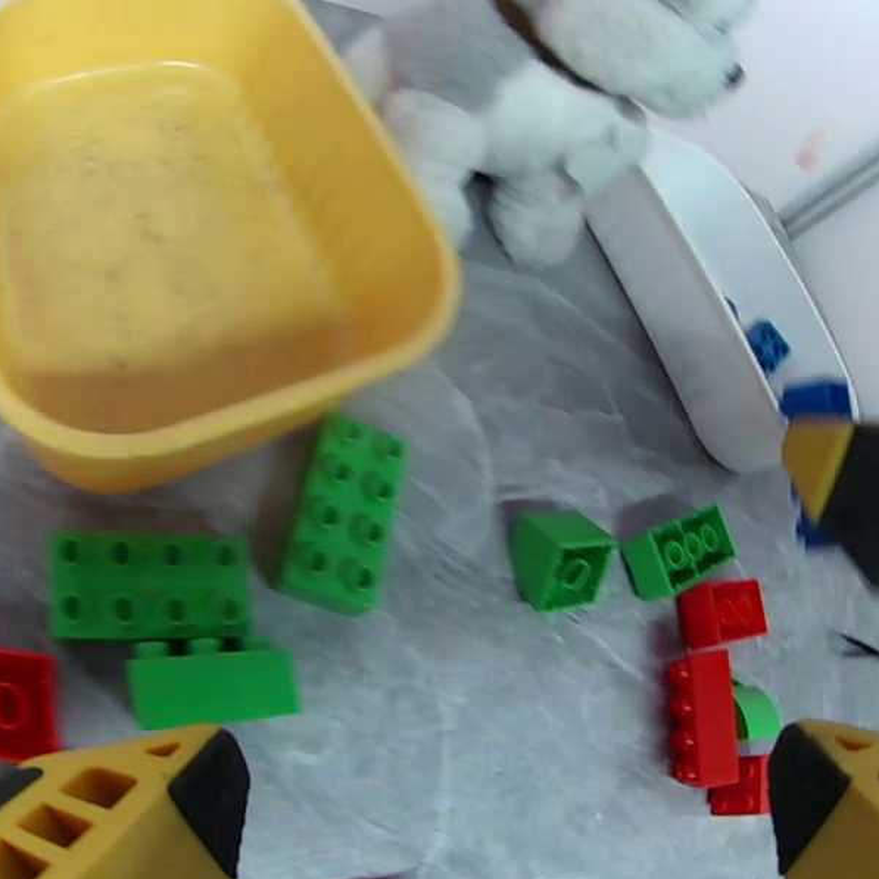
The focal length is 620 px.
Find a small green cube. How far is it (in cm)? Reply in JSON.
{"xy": [563, 551], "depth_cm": 23.2}
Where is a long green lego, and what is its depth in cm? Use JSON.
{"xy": [121, 585], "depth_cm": 14.5}
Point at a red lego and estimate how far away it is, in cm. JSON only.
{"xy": [703, 738], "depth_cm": 24.2}
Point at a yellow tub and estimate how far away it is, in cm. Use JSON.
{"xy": [199, 246], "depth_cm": 21.3}
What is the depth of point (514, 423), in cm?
28.3
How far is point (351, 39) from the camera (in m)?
0.328
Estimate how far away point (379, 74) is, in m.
0.246
